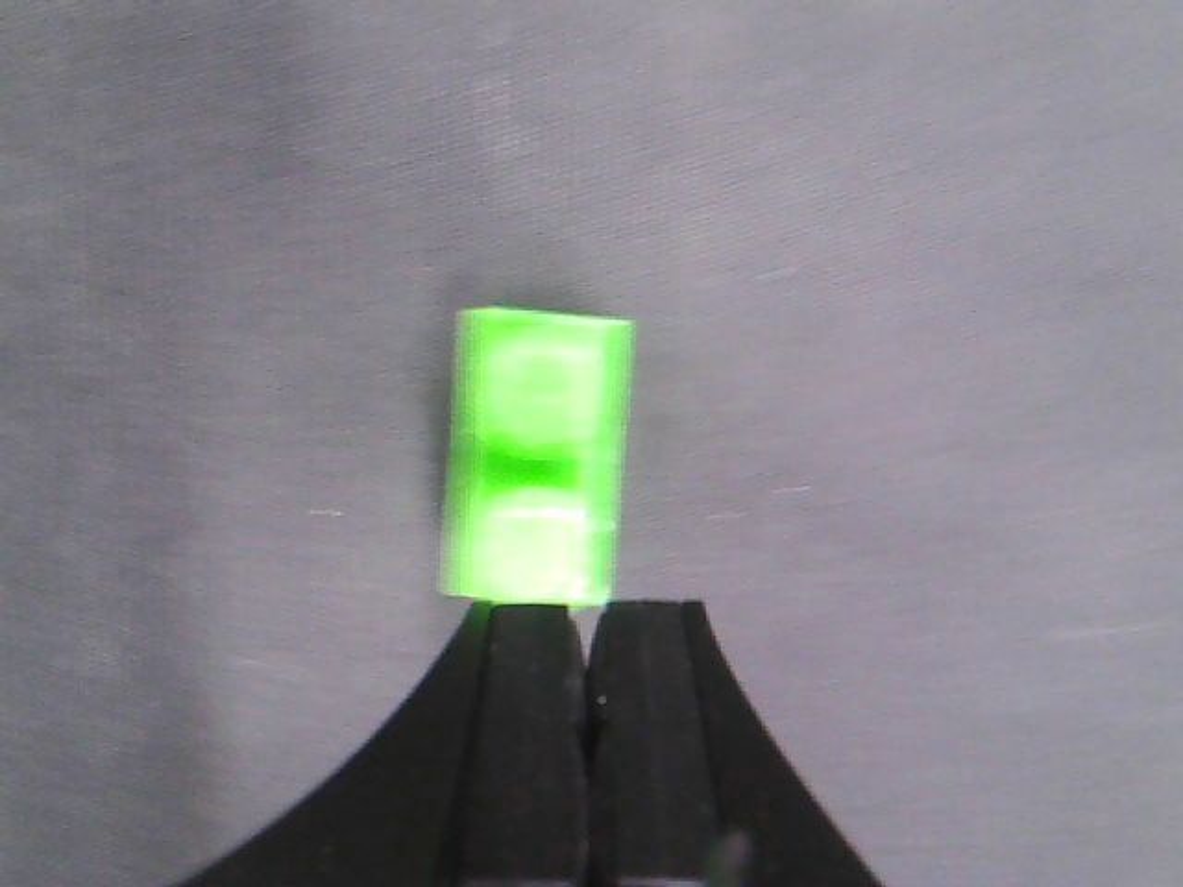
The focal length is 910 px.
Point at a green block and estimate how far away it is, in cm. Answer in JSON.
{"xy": [540, 398], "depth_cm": 17.2}
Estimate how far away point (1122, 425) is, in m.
0.23
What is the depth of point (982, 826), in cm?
24.1
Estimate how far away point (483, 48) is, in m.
0.21
